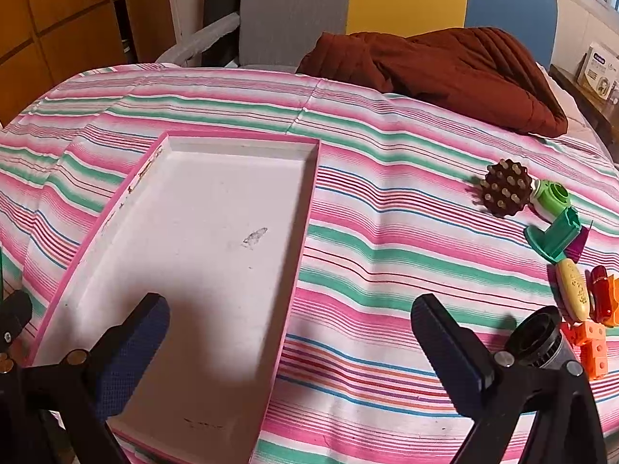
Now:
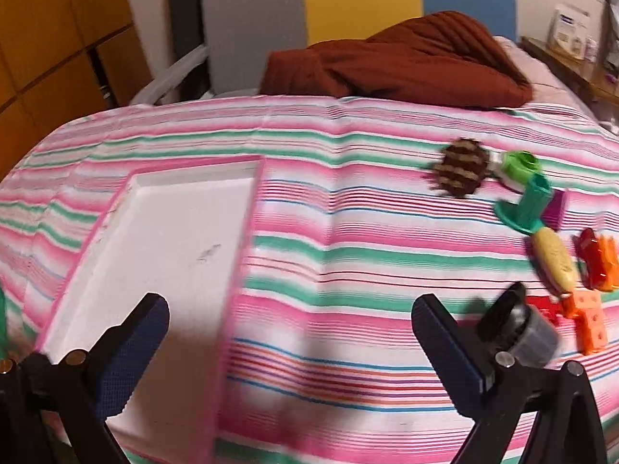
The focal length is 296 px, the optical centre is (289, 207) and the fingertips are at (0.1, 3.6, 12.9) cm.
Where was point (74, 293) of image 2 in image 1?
[88, 262]
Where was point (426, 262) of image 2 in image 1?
[467, 275]
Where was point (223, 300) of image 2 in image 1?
[273, 291]
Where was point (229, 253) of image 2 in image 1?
[279, 240]
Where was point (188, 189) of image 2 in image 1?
[229, 161]
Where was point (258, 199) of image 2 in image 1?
[314, 186]
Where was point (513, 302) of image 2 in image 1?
[547, 326]
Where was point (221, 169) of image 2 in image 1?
[268, 146]
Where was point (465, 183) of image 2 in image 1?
[507, 204]
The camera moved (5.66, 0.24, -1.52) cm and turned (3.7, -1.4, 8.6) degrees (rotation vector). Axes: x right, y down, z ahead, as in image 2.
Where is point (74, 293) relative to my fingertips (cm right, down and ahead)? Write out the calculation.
In image 1: (88, 262)
Lens distortion: too large to triangulate
Depth by eye ≈ 24.0 cm
Right of the camera ≈ -22.6 cm
Down from the camera ≈ 9.0 cm
From the fingertips = (right, down, depth) − fingertips = (-22.6, 9.0, 24.0) − (0.1, 3.6, 12.9) = (-22.7, 5.4, 11.1) cm
Between the fingers? no
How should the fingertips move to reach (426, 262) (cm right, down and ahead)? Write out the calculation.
In image 1: (467, 275)
Lens distortion: too large to triangulate
Depth by eye ≈ 23.2 cm
Right of the camera ≈ 11.7 cm
Down from the camera ≈ 4.8 cm
From the fingertips = (right, down, depth) − fingertips = (11.7, 4.8, 23.2) − (0.1, 3.6, 12.9) = (11.6, 1.2, 10.3) cm
Between the fingers? no
